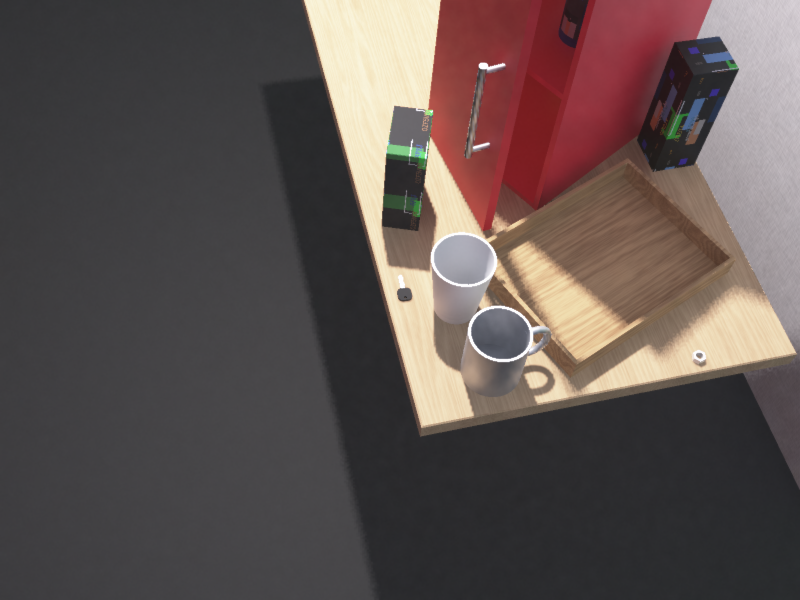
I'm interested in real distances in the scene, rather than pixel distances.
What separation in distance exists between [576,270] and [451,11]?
408mm

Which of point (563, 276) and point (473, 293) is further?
point (563, 276)

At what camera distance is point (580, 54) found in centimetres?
120.4

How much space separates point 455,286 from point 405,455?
85.5 cm

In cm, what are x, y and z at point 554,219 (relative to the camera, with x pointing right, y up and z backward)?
(23.3, 12.2, -145.7)

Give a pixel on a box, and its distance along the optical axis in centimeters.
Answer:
[406,167], 131.8 centimeters

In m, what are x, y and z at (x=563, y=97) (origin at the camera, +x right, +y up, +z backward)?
(0.216, 0.267, -1.273)

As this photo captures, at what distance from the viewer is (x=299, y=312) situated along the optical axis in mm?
2208

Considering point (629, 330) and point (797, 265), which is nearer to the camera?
point (629, 330)

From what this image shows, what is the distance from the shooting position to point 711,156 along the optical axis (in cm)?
216.3

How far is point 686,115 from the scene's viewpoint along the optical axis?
1423mm

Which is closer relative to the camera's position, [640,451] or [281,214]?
[640,451]

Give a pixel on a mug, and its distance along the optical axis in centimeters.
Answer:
[502,343], 132.2 centimeters

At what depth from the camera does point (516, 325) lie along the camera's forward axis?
4.166ft

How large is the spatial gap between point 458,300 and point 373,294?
97.3 centimetres

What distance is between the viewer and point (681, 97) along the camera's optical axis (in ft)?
4.572

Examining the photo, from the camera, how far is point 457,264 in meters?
1.339

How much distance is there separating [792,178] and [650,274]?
2.112ft

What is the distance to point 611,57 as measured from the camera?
1278 mm
